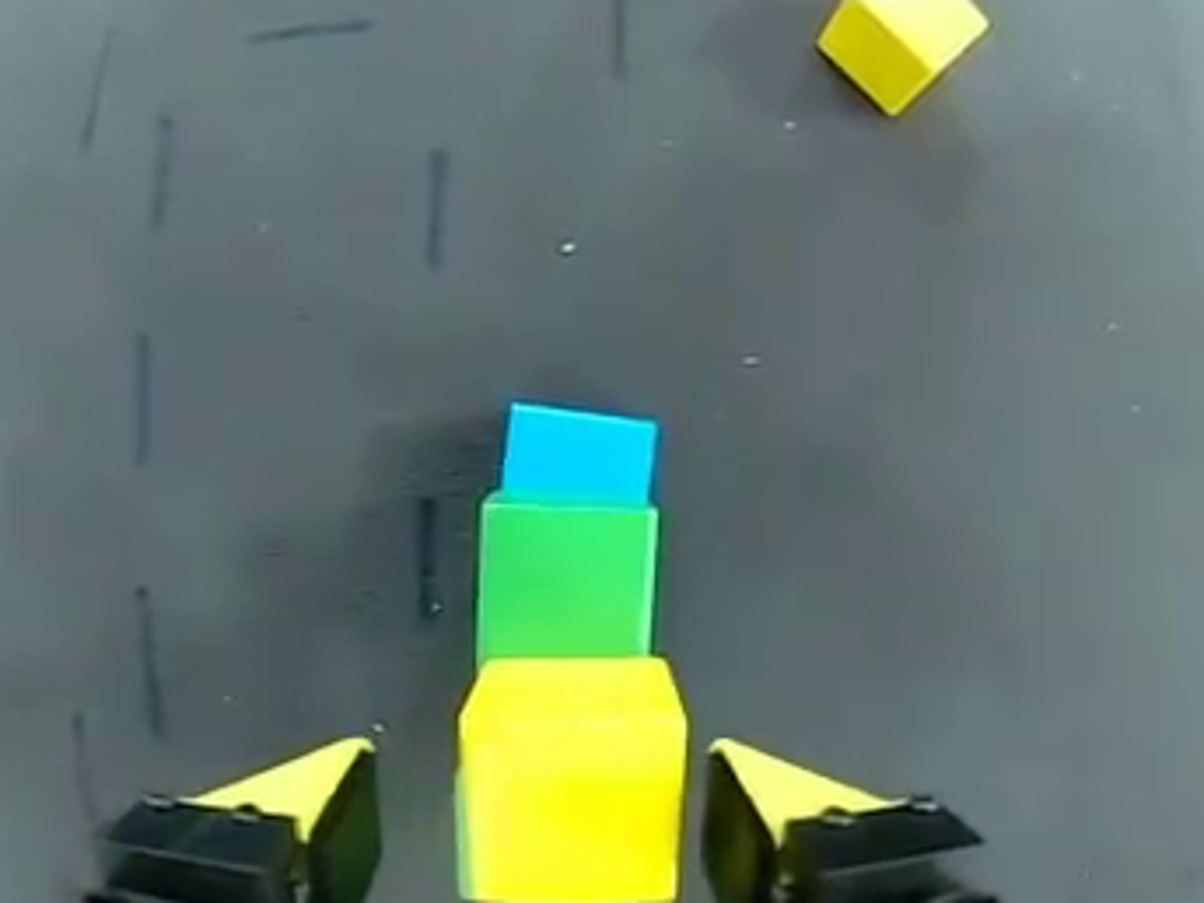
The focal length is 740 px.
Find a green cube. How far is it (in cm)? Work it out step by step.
Pixel: (568, 572)
Edges: (481, 579), (652, 579)
Apparent span = 652 − 481 = 171 px
Real span ≈ 2.9 cm
Depth = focal length × real span / apparent span = 740 × 2.9 / 171 = 12.5 cm
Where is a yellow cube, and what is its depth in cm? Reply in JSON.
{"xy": [904, 19], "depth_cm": 13.9}
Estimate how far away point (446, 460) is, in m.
0.182
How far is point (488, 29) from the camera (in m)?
0.176
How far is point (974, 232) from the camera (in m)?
0.171
